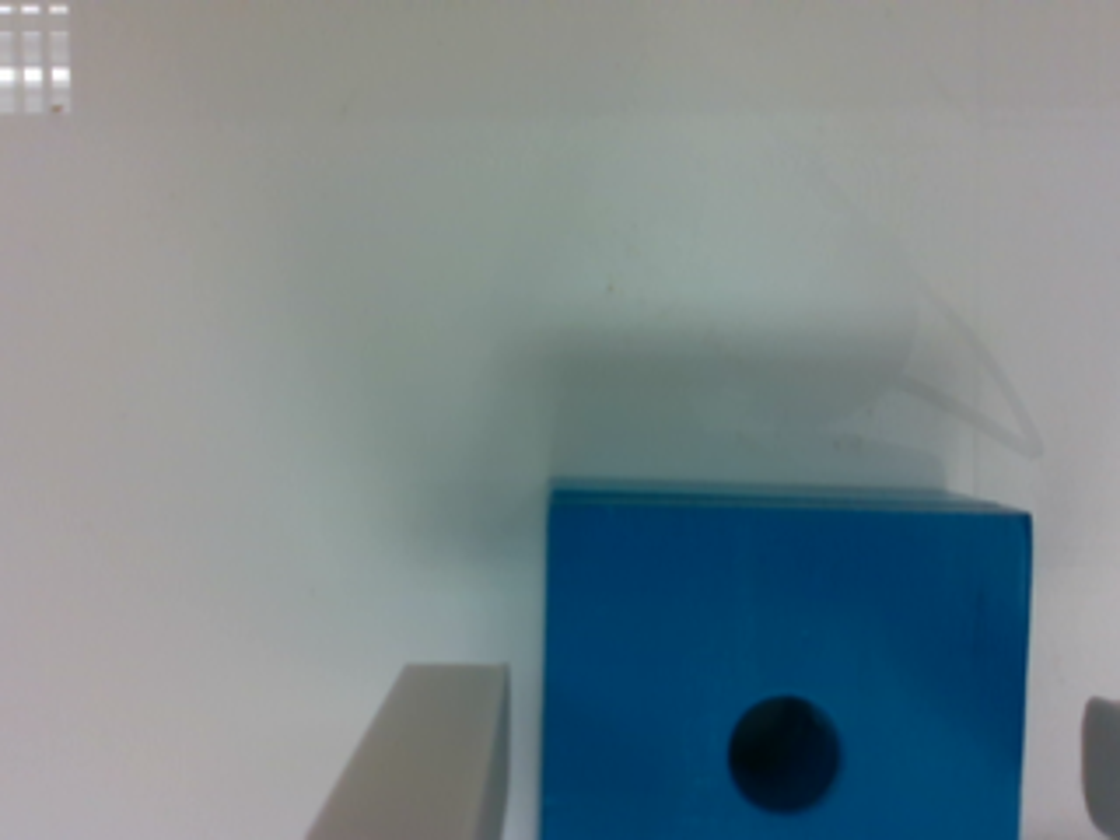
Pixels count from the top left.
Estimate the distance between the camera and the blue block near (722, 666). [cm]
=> 15.1
